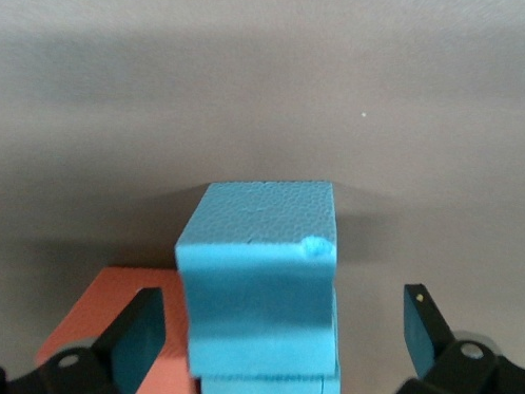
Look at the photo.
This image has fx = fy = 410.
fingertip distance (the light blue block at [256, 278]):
0.029 m
